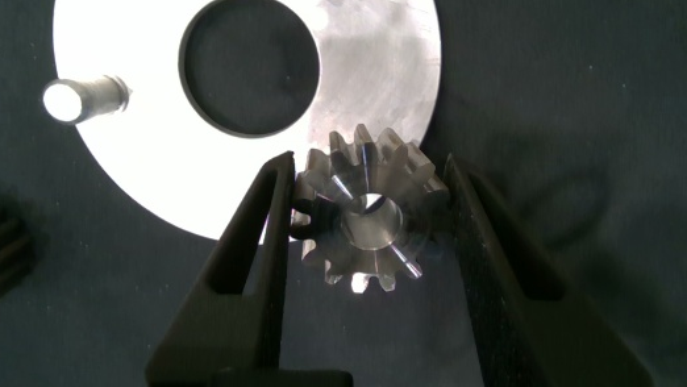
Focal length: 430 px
### What depth does the camera see point (506,49) at in mm? Tell me briefly.
Somewhere near 155 mm.

### What depth does the camera see the gear at (366,208) at in mm? Tell me briefly.
Somewhere near 111 mm.

### What depth does the camera see point (91,378) at in mm? Tell me briefly.
Somewhere near 195 mm.

### What depth does the camera see point (288,117) at in mm? Tell me briefly.
Somewhere near 159 mm.

